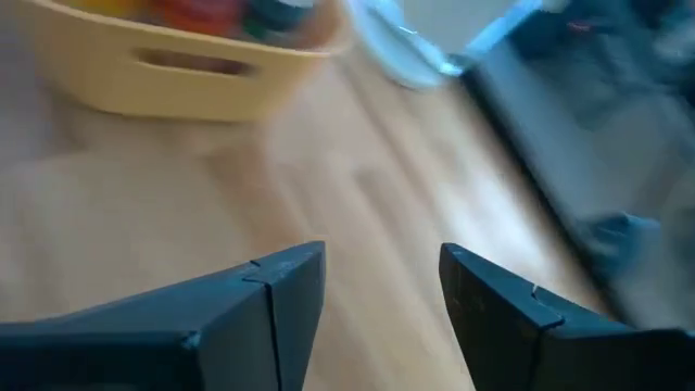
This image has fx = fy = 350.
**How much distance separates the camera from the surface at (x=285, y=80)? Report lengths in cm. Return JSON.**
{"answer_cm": 18.4}

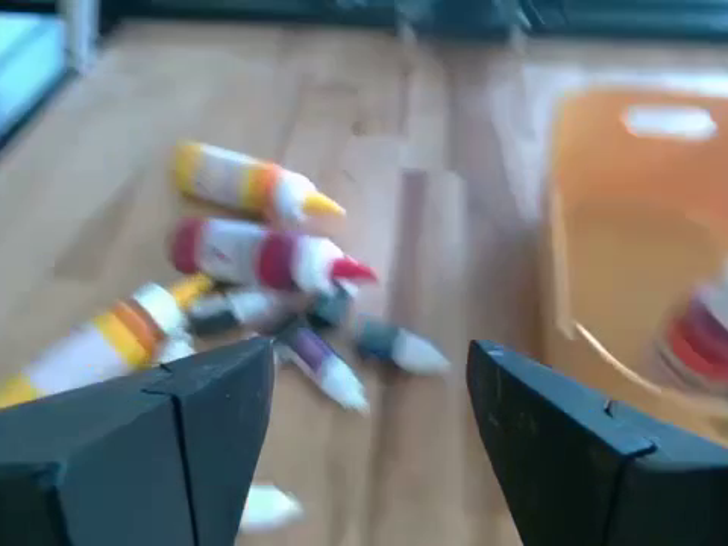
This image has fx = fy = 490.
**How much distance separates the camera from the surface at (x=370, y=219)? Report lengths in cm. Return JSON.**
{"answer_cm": 33.5}

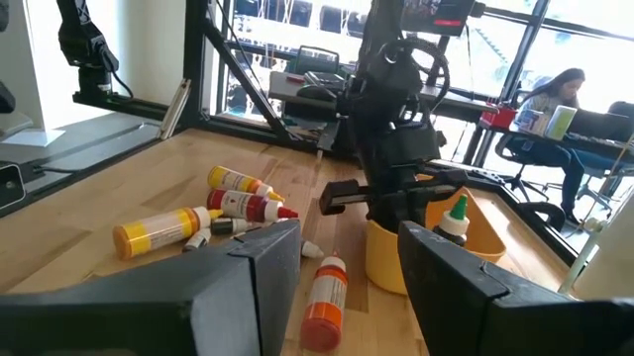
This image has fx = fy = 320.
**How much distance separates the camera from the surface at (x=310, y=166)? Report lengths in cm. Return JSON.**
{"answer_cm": 66.6}

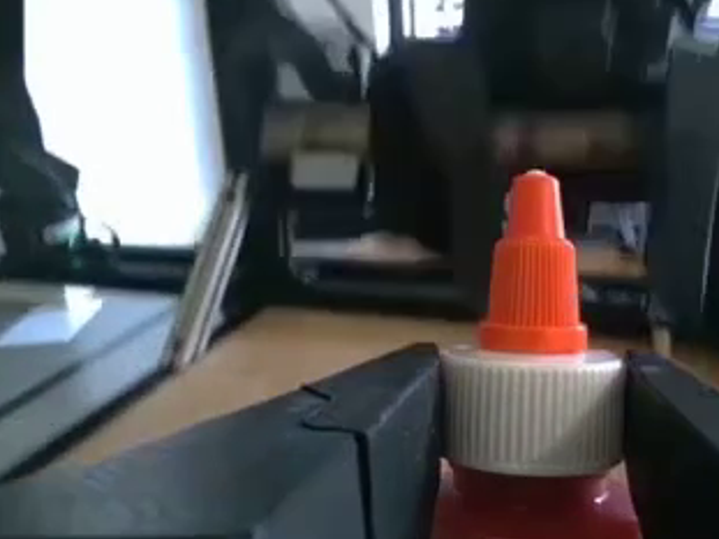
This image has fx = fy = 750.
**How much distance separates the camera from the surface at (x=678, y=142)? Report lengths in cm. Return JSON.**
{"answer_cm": 17.3}

